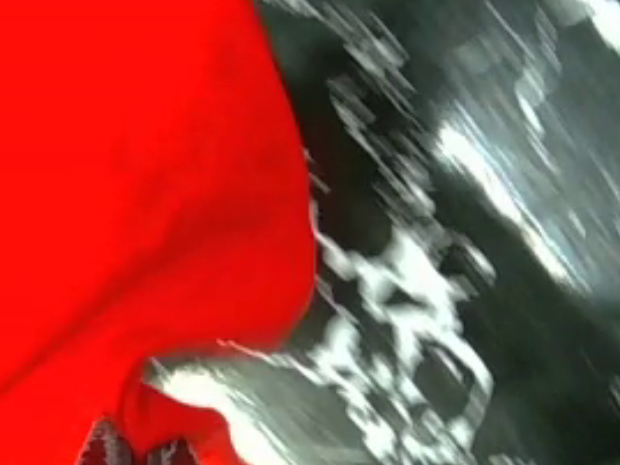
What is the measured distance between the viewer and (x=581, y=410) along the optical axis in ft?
1.01

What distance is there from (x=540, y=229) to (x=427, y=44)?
0.07 metres

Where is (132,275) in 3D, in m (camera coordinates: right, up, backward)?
(-0.056, -0.013, -0.283)

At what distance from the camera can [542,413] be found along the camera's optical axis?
310mm

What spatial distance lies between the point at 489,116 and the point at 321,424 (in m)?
0.12

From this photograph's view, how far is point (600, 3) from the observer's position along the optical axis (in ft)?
0.92

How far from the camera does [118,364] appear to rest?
0.912 feet

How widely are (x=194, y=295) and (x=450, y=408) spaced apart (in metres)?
0.10

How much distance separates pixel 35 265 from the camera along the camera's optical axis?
0.28m

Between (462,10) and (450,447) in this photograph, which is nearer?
(462,10)

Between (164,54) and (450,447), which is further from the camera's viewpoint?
(450,447)

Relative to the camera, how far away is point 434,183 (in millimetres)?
297

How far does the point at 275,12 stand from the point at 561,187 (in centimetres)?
10.2

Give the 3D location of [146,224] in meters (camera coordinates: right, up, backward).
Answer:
(-0.052, 0.003, -0.283)

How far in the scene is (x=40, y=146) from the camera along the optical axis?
27.6 centimetres

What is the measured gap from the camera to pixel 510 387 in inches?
12.17

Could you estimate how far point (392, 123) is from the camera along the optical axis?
0.29 m

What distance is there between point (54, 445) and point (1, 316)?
0.04m

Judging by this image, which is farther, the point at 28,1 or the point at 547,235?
the point at 547,235

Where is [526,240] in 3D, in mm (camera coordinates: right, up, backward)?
(66, -3, -298)

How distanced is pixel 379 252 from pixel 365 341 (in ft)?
0.10
